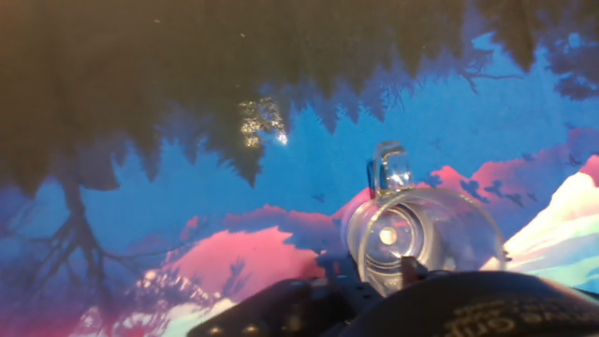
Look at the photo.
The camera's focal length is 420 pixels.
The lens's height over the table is 0.392 m.
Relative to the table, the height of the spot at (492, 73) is 0.000 m.
